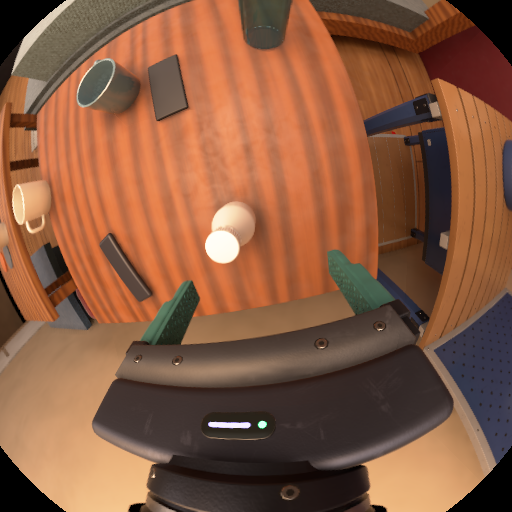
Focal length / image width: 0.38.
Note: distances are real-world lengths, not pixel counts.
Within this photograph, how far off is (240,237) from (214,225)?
5.0 centimetres

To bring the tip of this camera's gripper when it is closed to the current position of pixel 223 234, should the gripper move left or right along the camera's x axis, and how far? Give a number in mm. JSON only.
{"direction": "left", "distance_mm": 34}

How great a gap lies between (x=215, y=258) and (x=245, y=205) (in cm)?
11.8

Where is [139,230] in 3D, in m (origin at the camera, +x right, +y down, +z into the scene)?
(-0.217, -0.047, 0.311)

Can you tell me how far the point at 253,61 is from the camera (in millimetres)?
196

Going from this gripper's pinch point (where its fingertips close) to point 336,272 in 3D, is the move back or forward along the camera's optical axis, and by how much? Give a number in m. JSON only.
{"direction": "back", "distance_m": 0.027}

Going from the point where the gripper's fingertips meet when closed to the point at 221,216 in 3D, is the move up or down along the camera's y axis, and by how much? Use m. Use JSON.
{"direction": "up", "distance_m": 0.065}

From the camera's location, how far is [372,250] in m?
0.318

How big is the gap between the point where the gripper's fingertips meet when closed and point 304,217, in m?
0.183

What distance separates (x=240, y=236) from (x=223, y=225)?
0.075 feet

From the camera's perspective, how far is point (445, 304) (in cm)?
27.2

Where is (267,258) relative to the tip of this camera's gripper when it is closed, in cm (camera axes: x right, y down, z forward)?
(1.7, -1.3, 17.6)

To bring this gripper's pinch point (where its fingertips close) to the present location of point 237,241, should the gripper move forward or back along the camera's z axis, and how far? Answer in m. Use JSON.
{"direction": "forward", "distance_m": 0.029}

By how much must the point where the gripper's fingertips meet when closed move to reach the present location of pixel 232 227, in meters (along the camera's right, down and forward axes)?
(-0.029, -0.048, 0.054)

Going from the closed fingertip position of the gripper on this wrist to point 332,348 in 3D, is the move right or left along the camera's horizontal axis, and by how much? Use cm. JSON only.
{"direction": "right", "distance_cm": 2.0}

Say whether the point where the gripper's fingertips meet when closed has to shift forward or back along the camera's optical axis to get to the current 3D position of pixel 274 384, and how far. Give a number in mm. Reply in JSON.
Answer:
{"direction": "back", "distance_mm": 107}

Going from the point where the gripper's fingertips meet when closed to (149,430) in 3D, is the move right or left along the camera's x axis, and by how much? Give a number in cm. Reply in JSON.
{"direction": "left", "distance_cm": 3.3}

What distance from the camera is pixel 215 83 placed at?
213mm

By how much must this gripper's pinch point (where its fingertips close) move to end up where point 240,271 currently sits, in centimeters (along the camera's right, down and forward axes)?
(-3.1, 1.1, 18.7)

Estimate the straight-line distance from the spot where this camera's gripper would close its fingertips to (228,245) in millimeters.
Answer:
50
